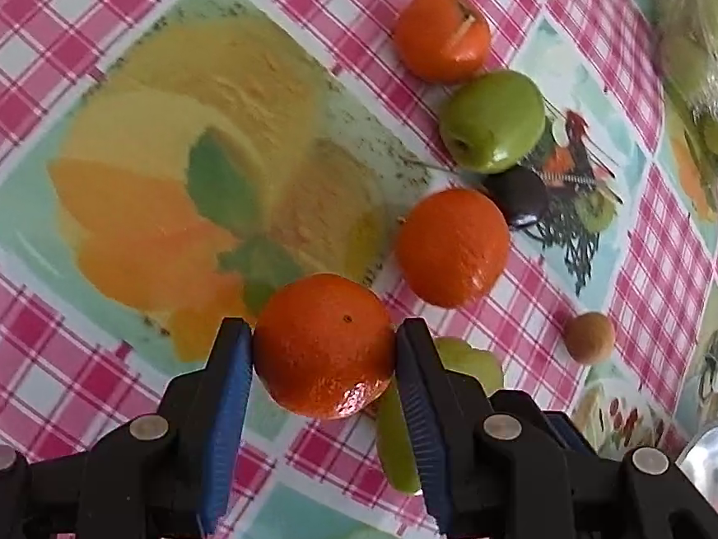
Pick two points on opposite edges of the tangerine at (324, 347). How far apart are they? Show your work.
Actual size ≈ 3.7 cm
Edges: (324, 273), (324, 418)
Size in pixels = 418 − 273 = 145 px
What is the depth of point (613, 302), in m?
0.24
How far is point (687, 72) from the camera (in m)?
0.28
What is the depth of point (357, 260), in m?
0.17
